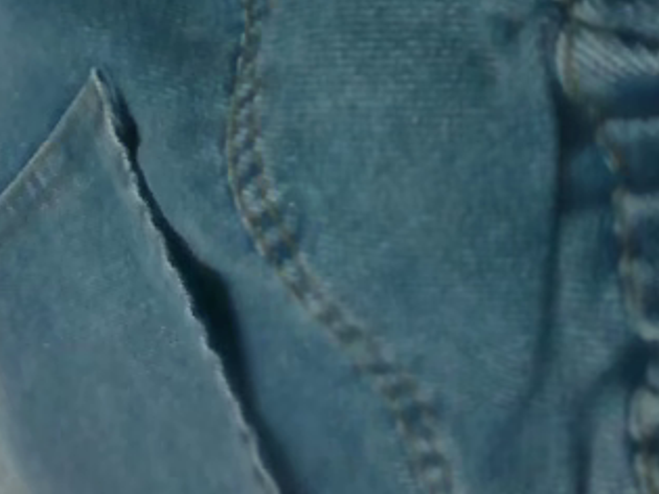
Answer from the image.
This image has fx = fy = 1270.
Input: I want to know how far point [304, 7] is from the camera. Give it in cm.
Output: 18cm
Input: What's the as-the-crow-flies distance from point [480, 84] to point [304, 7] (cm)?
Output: 4cm
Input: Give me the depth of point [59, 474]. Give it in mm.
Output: 295mm
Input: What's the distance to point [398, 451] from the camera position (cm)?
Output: 19cm
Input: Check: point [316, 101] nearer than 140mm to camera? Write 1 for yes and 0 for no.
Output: 0
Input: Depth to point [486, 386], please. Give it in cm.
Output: 17cm
